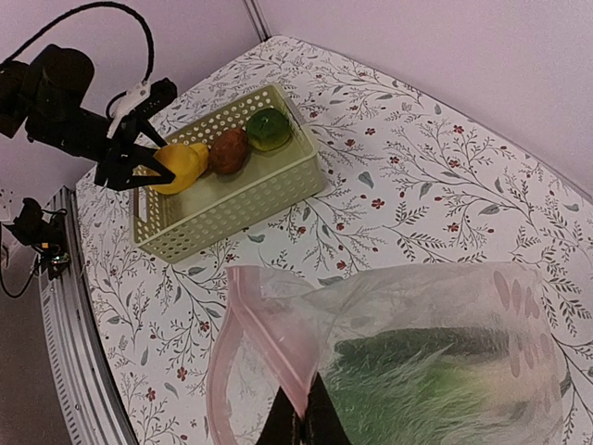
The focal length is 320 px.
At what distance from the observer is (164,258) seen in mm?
434

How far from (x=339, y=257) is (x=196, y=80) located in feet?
2.283

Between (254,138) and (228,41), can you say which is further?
(228,41)

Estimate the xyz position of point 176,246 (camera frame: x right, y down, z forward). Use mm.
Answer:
(-171, 36, 424)

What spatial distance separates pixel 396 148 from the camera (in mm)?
461

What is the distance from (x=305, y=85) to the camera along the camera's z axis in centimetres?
61.1

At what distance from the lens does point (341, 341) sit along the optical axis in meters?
0.343

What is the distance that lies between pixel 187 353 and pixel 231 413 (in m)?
0.104

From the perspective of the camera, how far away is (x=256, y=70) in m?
0.704

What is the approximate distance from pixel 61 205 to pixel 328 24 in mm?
803

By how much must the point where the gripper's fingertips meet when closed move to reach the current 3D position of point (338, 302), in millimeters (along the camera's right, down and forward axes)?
(48, 47, 280)

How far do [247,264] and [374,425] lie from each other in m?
0.262

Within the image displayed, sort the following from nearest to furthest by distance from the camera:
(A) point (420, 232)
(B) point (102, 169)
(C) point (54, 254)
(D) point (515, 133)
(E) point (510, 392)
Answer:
(E) point (510, 392), (B) point (102, 169), (A) point (420, 232), (D) point (515, 133), (C) point (54, 254)

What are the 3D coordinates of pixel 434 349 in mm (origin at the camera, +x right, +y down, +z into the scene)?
(148, 141, 304)

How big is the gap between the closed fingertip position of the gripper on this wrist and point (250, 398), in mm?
286

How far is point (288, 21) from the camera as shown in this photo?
2.335 ft

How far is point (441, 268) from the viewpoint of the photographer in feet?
1.154

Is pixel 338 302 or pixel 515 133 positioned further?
pixel 515 133

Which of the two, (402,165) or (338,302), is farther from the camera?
(402,165)

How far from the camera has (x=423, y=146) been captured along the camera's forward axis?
0.447 meters

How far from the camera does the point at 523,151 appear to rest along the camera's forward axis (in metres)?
0.405

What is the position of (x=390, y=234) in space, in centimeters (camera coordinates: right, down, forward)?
(11.8, 1.7, 39.2)

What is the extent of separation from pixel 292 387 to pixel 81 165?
0.918 metres

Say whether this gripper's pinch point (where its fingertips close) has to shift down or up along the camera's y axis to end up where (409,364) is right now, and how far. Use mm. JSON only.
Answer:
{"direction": "down", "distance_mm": 105}

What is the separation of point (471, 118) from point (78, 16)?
86.8 centimetres

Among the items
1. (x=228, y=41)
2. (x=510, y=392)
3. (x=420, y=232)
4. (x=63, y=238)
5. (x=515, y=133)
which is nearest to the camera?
(x=510, y=392)

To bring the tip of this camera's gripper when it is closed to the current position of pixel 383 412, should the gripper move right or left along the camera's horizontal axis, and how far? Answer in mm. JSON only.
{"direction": "right", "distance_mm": 91}
